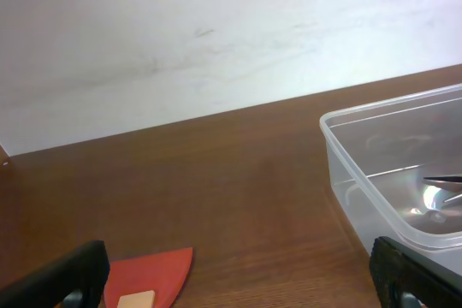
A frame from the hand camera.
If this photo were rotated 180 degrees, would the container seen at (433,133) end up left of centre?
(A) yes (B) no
A
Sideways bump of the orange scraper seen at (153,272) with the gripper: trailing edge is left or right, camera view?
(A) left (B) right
B
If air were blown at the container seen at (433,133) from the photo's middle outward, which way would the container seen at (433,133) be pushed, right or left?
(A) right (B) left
A
